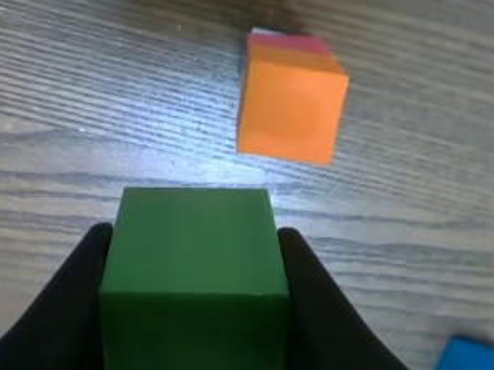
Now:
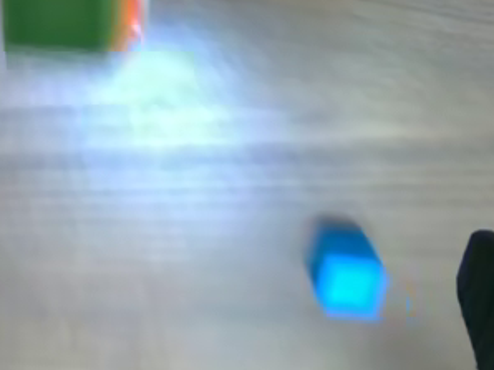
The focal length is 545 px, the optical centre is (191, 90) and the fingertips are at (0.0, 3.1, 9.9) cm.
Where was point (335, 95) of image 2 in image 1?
[490, 199]
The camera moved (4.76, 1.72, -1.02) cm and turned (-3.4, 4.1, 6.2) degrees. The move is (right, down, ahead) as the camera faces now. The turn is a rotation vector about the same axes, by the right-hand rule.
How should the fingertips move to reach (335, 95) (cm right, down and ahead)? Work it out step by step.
Match in image 1: (490, 199)
Lens distortion: small
Corrected for the turn = (490, 199) rotated by (3.4, -4.1, -6.2) degrees = (447, 133)
Parallax in x = 447 − 335 = 112 px
Pixels from centre = 447 − 191 = 256 px
Depth = (focal length × move right − pixels from centre × move ahead) ÷ parallax = (545 × 4.76 − 256 × (-1.02)) ÷ 112 = (2594.2 − (-261.12)) ÷ 112 = 2855.32 ÷ 112 = 25.5 cm
Right of the camera = (x − centre x) × depth ÷ focal length = (335 − 191) × 25.5 ÷ 545 = 6.7 cm
Down from the camera = (y − centre y) × depth ÷ focal length = (95 − 90) × 25.5 ÷ 545 = 0.2 cm
Offset = (right, down, depth) − fingertips = (6.7, 0.2, 25.5) − (0.0, 3.1, 9.9) = (6.7, -2.9, 15.6) cm
Would the fingertips close on that exact spot? no
